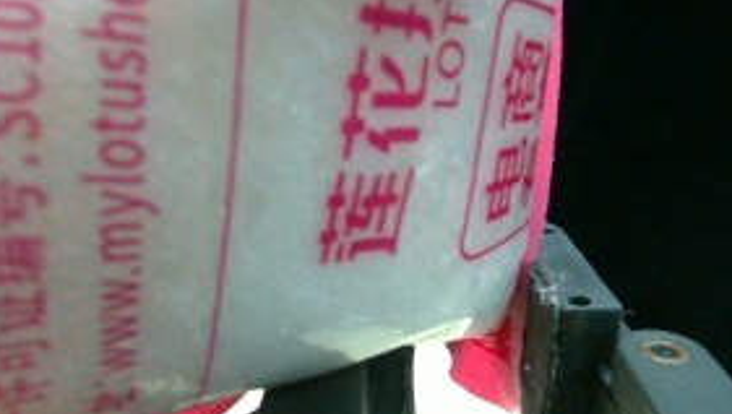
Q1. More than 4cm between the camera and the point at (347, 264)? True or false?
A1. true

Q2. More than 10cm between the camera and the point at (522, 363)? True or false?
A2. false

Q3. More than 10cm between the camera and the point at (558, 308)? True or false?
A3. false

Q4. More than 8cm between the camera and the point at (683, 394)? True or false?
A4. false

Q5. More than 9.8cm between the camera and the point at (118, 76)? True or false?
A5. false

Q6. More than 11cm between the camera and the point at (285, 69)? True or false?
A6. false

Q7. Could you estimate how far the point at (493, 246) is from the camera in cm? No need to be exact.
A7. roughly 7cm

